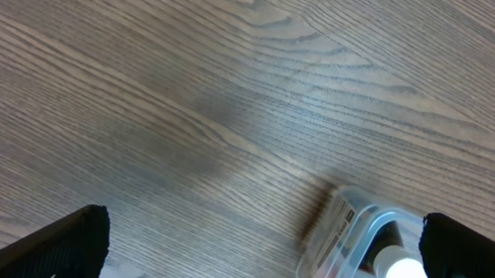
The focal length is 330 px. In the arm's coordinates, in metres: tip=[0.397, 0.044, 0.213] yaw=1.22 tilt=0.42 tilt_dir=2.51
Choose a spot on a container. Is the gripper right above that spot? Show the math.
Container: pixel (357, 215)
Spot straight below the gripper: (233, 132)
Error right in the picture ≈ 0.093 m
Error up in the picture ≈ -0.056 m
Picture right, in the arm's axes = (cos(yaw), sin(yaw)) = (cos(1.22), sin(1.22)) = (0.344, 0.939)
Picture up, in the arm's axes = (-sin(yaw), cos(yaw)) = (-0.939, 0.344)
Move = error right × picture right + error up × picture up = 0.093 × (0.344, 0.939) + (-0.056) × (-0.939, 0.344) = (0.085, 0.068) m
Goal = tip + move = (0.397, 0.044) + (0.085, 0.068) = (0.482, 0.112) m
Distance to move = √(0.085² + 0.068²) = 0.109 m
Lined up (within 0.02 m)? 0.109 ≥ 0.02, so no
